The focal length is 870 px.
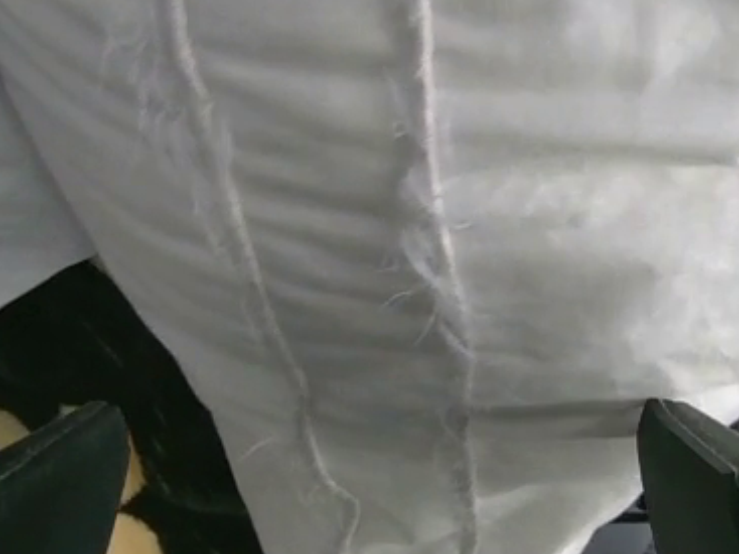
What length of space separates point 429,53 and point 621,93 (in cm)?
2.5

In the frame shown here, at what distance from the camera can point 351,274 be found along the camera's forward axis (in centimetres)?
13.1

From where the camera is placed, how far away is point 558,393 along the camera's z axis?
142 mm

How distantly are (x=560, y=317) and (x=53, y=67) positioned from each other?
3.20 inches

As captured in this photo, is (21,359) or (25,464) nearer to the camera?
(25,464)

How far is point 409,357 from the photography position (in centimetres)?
14.0

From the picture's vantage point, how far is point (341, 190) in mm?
121

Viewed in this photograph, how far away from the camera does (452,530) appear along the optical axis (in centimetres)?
17.3

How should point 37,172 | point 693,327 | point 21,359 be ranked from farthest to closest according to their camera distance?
1. point 21,359
2. point 37,172
3. point 693,327

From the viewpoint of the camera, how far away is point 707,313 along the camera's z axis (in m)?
0.133

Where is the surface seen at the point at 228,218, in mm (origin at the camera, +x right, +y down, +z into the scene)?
(-20, -8, 129)

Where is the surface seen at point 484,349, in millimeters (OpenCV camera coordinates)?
(18, 11, 136)

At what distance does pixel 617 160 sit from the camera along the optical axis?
0.117 meters

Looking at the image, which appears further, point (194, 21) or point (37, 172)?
point (37, 172)

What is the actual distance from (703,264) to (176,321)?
0.289 ft

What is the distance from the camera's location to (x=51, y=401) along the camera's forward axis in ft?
0.870

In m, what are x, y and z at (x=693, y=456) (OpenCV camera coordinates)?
(0.045, 0.025, 0.117)

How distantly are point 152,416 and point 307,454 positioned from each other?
5.29 inches

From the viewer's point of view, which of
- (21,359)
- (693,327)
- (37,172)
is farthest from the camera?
(21,359)

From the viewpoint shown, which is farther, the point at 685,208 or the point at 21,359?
the point at 21,359

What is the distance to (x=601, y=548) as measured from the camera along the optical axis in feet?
2.551

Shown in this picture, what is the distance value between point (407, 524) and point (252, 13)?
4.26 inches

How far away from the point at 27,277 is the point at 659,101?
0.155 meters
